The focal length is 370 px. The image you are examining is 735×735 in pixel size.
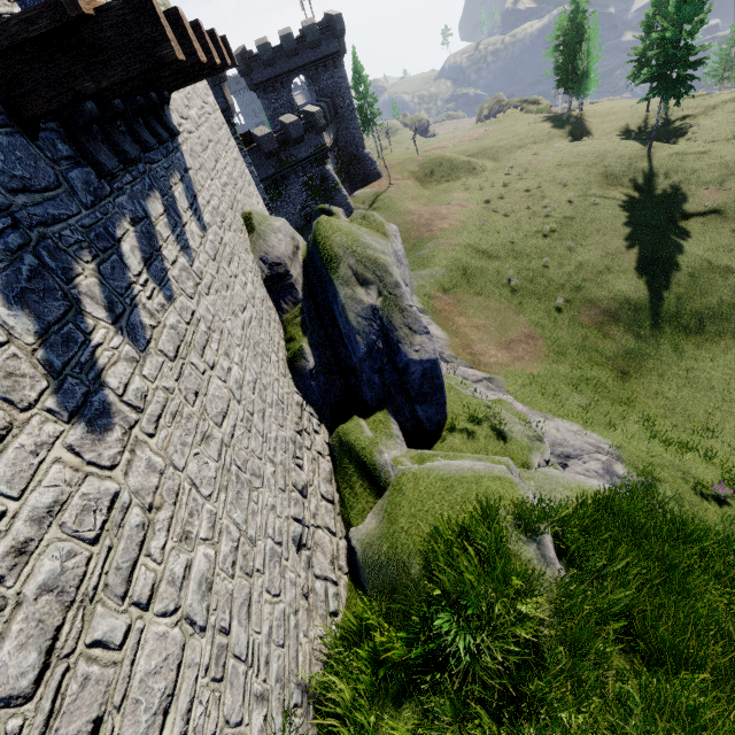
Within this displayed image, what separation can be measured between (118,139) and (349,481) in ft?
25.9

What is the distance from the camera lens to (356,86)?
55062mm

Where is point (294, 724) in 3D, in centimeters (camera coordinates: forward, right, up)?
(444, -88, -431)

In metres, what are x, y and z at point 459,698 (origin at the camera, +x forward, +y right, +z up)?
(4.84, 1.22, -4.36)

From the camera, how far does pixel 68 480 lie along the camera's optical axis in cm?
296

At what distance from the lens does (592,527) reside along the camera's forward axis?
713cm

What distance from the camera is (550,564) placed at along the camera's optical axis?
629 centimetres

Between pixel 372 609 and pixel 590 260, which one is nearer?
pixel 372 609

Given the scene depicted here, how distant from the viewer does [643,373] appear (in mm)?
23281

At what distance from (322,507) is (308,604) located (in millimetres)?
2133

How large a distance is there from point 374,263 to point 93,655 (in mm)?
10827

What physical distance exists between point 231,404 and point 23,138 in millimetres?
4063

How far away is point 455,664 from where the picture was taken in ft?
16.0

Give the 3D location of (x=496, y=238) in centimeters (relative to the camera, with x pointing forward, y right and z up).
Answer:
(3056, 1074, 1074)

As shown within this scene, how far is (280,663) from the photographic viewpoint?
5043mm

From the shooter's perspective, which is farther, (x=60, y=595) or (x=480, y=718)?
(x=480, y=718)

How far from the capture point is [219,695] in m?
3.76

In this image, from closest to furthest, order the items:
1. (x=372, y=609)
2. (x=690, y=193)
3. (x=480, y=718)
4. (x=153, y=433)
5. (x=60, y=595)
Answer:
(x=60, y=595)
(x=153, y=433)
(x=480, y=718)
(x=372, y=609)
(x=690, y=193)

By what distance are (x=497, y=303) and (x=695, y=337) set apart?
1281 centimetres

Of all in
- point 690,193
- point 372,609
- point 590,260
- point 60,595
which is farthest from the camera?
point 690,193

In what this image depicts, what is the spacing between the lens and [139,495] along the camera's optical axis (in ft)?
11.9

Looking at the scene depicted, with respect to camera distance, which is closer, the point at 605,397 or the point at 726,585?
the point at 726,585

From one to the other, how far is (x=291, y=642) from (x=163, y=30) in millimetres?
7618
